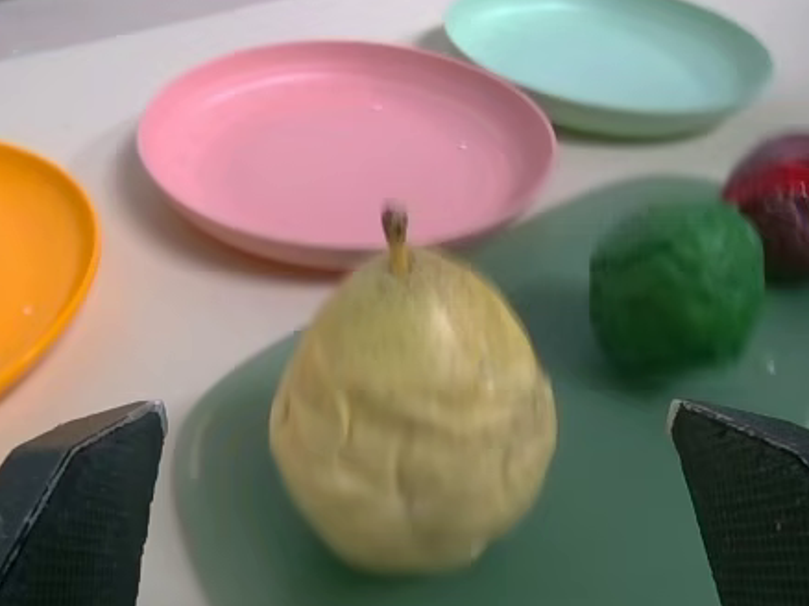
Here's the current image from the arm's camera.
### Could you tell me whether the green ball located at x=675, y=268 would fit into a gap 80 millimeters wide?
yes

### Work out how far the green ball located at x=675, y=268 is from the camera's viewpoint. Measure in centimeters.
22

